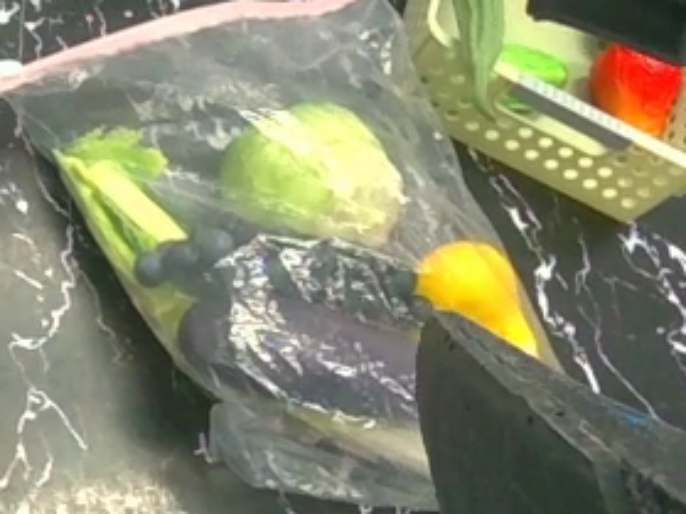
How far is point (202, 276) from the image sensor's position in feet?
1.737

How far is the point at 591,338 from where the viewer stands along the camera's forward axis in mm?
704

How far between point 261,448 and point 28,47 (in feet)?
0.922

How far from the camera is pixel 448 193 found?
2.105ft

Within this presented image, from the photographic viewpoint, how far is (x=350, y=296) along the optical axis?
0.546 meters

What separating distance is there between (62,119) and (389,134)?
18.6cm

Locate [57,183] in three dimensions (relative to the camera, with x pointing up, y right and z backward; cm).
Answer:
(4.1, -16.0, -58.1)

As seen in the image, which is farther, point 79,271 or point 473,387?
point 79,271

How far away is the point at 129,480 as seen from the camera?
1.723ft

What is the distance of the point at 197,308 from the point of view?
1.697ft

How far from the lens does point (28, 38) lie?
617 millimetres

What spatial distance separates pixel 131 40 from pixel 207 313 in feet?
0.563

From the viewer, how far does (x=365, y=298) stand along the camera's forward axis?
550 millimetres

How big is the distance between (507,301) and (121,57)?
9.74 inches

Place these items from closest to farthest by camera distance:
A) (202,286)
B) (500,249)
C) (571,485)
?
(571,485) → (202,286) → (500,249)

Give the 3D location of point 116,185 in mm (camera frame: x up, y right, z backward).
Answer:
(38, -122, -561)

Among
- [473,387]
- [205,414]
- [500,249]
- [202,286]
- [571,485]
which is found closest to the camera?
[571,485]

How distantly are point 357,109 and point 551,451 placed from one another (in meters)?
0.519

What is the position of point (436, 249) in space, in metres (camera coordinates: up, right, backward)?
(0.005, 0.049, -0.605)

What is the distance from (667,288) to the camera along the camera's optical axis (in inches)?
29.65

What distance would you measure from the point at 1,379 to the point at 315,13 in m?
0.283

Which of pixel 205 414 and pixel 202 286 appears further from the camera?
pixel 205 414

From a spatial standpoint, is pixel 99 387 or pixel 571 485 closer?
pixel 571 485
